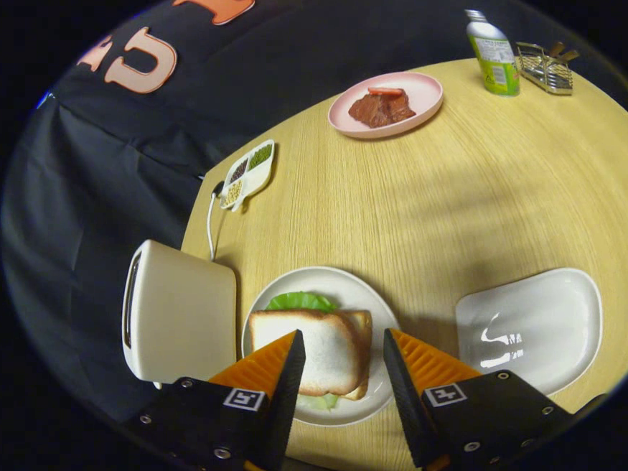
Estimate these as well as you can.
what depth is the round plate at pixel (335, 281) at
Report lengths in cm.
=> 24 centimetres.
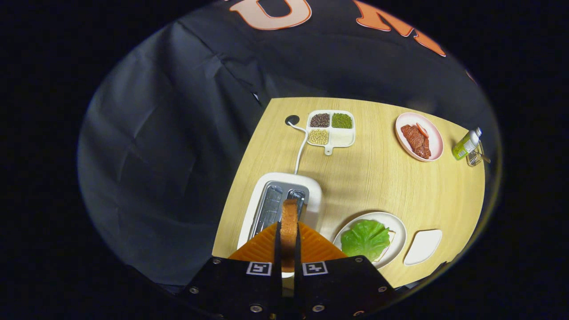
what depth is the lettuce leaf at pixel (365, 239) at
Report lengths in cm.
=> 28 centimetres.
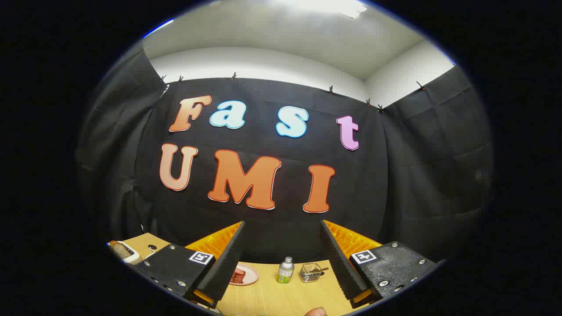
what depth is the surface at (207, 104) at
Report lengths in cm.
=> 84 centimetres.
